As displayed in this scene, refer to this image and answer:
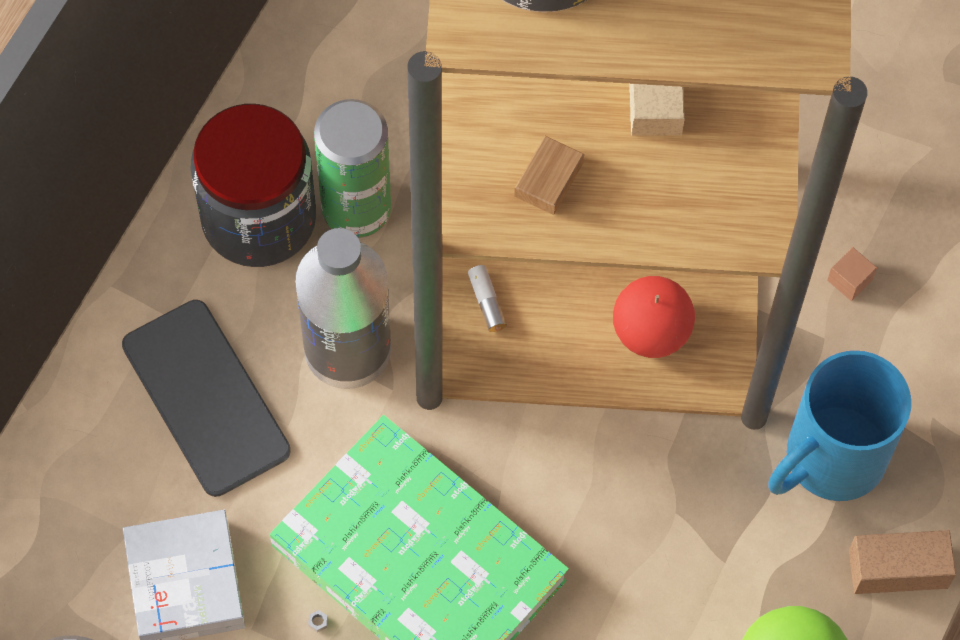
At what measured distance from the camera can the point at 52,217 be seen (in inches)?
83.47

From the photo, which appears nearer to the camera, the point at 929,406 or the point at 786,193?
the point at 786,193

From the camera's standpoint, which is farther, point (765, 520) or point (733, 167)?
point (765, 520)

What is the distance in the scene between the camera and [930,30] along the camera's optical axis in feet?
7.04

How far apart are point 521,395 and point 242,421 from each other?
20.6 cm

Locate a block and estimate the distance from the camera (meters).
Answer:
[852,273], 2.038 meters

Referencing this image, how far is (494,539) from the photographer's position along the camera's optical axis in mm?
1949

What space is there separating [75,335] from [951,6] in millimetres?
732

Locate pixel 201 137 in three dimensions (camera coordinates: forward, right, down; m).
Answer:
(1.977, -0.202, -0.132)

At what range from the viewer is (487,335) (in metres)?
2.04

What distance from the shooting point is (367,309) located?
1.91 metres

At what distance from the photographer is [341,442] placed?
200.7cm

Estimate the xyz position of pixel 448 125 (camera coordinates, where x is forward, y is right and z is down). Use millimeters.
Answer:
(1815, -21, -129)

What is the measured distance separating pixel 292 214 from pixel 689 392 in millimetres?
321

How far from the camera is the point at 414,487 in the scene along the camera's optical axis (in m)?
1.96

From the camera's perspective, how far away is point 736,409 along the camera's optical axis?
201.4cm

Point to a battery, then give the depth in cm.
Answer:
(487, 298), 203.1 cm

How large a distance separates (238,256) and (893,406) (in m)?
0.50
